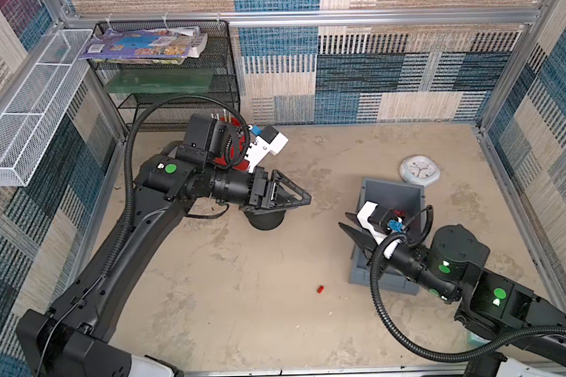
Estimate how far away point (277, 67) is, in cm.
110.7
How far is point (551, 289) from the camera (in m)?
0.921
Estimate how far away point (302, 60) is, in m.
1.090
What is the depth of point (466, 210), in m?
1.033
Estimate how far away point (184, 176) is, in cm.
50.9
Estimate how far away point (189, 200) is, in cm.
52.9
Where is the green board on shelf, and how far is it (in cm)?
(136, 80), 100.0 cm
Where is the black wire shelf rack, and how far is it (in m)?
(143, 73), 1.050 m
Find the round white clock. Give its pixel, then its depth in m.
(424, 170), 1.086 m
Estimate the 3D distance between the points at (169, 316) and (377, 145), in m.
0.755
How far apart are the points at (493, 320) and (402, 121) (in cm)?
85.2
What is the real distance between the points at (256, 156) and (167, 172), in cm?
16.6
